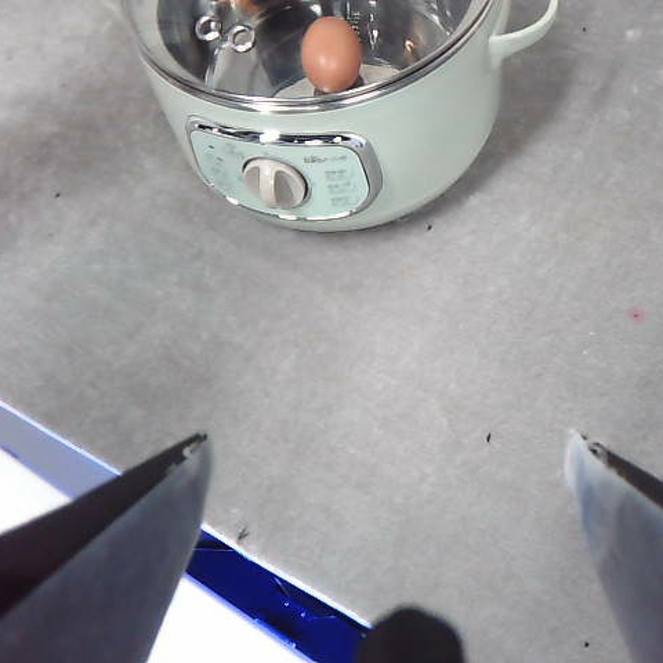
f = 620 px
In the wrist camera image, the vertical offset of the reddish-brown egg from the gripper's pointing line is 94 millimetres up.
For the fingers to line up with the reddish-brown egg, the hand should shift 47 millimetres left.
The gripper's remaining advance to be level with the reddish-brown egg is 349 millimetres.
